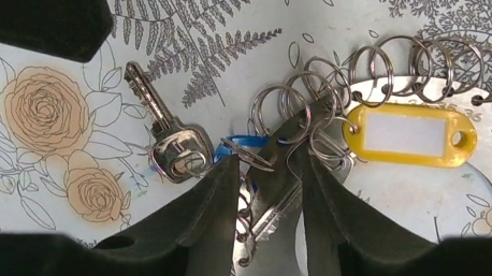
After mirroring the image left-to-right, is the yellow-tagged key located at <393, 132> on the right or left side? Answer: left
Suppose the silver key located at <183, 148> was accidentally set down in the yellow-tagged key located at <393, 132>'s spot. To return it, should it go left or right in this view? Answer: left
